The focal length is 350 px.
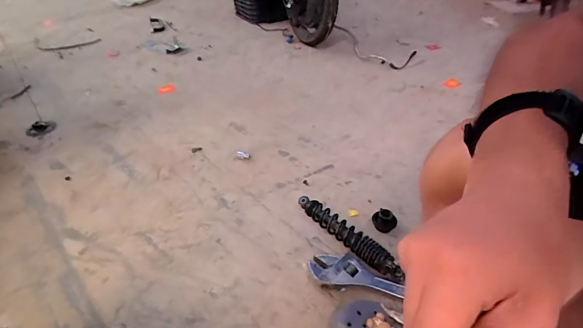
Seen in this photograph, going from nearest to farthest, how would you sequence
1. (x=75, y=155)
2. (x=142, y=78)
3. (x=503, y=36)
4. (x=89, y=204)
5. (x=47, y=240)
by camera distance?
(x=47, y=240) < (x=89, y=204) < (x=75, y=155) < (x=142, y=78) < (x=503, y=36)

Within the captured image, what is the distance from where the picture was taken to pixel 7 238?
804 millimetres

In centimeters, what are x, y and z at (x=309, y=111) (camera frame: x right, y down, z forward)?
(6.6, -19.0, 126.3)

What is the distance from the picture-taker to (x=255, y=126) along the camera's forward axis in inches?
45.64

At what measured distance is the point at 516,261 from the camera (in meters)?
0.164

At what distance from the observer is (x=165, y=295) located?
68.8 cm

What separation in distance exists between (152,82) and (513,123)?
1.410 meters

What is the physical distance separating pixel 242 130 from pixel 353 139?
370mm

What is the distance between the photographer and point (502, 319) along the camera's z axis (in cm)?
16.6

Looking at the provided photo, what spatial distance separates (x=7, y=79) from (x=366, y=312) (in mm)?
1544

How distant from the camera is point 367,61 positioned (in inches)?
67.05

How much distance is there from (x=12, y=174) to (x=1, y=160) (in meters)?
0.108

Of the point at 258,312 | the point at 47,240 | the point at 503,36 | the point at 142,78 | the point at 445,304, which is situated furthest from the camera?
the point at 503,36

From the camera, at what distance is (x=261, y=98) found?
1420mm

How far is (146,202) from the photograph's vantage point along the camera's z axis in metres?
0.886

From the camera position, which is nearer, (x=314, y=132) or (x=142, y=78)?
(x=314, y=132)

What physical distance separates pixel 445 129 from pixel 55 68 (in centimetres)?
169.7

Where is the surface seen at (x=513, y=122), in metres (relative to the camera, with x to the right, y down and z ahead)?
(0.151, -0.029, 0.238)

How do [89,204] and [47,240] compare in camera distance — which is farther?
[89,204]

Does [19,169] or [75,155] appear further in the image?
[75,155]

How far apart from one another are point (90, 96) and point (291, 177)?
0.918m

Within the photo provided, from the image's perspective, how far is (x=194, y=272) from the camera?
28.61 inches

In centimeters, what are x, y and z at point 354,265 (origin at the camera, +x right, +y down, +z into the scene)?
(12.9, 20.7, 71.4)
